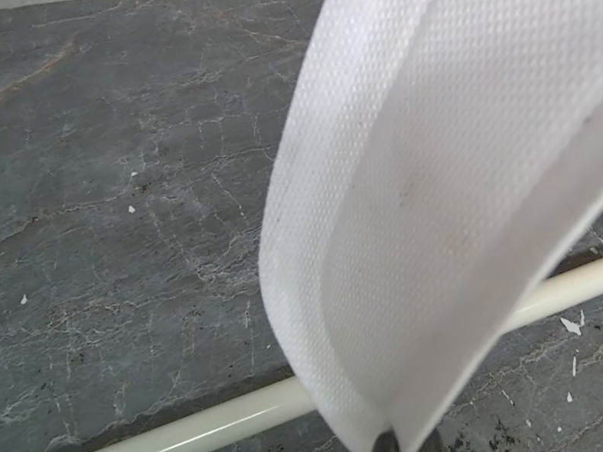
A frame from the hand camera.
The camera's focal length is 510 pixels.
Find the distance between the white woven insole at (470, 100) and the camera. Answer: about 7.6 cm
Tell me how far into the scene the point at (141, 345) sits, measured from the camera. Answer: about 24.1 cm
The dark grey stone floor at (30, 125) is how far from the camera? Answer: about 34.2 cm
